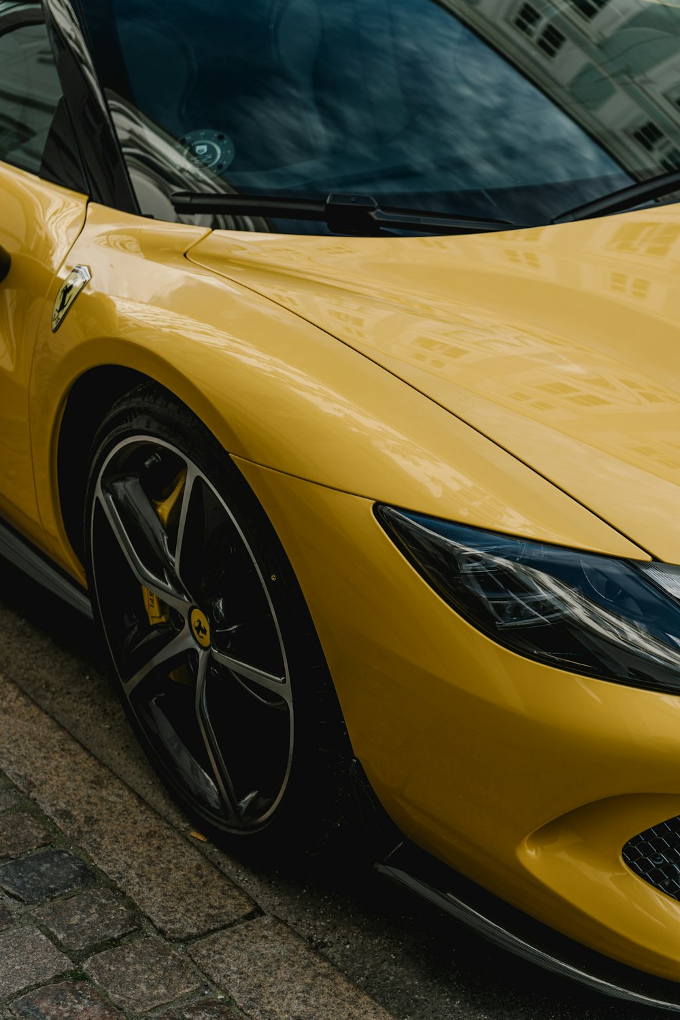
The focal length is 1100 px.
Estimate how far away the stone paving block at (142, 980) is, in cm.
176.7
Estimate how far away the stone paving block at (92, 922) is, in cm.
187.9
